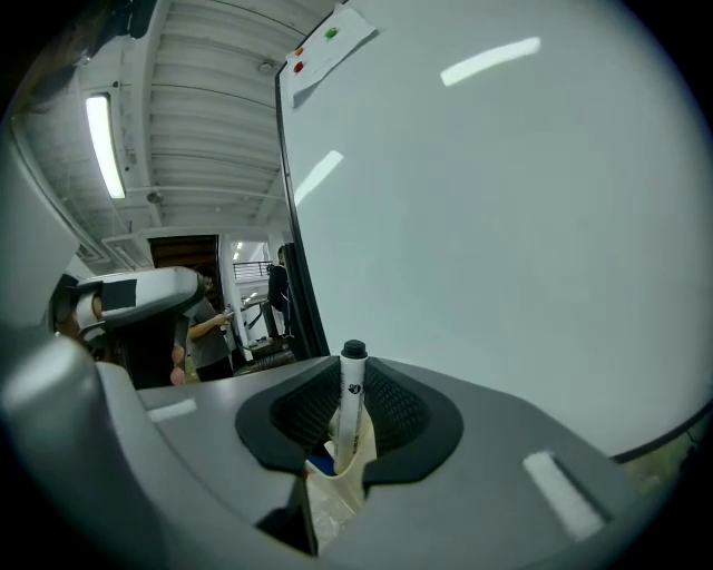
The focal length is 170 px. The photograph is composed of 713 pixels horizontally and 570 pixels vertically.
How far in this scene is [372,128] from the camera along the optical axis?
12.4 cm

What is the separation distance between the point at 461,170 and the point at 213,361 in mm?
1755

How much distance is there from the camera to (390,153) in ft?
0.390

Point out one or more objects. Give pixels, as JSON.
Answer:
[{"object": "marker", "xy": [352, 384]}, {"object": "beige holder", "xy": [337, 473]}]

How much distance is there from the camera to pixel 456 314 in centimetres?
10.8

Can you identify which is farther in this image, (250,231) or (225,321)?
(250,231)

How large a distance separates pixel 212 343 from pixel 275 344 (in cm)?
80.8

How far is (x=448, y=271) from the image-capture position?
0.355ft

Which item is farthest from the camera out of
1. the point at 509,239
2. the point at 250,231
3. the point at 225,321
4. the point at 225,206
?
the point at 250,231

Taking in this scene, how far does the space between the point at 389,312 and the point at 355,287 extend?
4.1 cm

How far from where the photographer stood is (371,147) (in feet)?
0.422

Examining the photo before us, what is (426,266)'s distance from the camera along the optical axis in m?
0.118

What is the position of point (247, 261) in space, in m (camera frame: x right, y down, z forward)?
(-2.375, -0.435, 3.267)

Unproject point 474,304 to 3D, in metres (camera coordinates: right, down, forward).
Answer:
(0.079, 0.016, 0.100)

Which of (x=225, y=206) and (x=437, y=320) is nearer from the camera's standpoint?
(x=437, y=320)

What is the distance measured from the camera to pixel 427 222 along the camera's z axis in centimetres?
11.2

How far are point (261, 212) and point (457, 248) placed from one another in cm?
306.1

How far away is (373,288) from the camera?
150 mm
